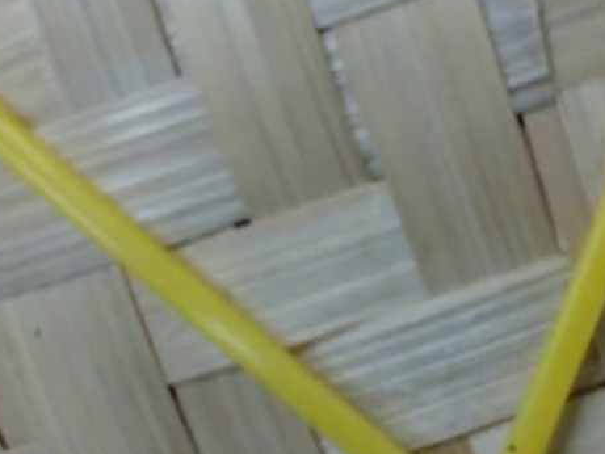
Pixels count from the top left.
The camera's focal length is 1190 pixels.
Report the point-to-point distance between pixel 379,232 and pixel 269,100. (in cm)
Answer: The 3D distance between pixel 379,232 and pixel 269,100 comes to 1.9 centimeters.
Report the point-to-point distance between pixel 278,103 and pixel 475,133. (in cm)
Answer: The 3D distance between pixel 278,103 and pixel 475,133 comes to 2.2 centimeters.
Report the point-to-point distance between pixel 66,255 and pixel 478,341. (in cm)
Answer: The 3D distance between pixel 66,255 and pixel 478,341 comes to 4.7 centimeters.
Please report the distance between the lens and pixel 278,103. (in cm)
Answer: The range from the camera to pixel 278,103 is 13.2 centimeters.
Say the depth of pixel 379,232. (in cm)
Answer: The camera is separated from pixel 379,232 by 13.3 centimeters.
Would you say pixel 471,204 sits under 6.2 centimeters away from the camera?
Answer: No
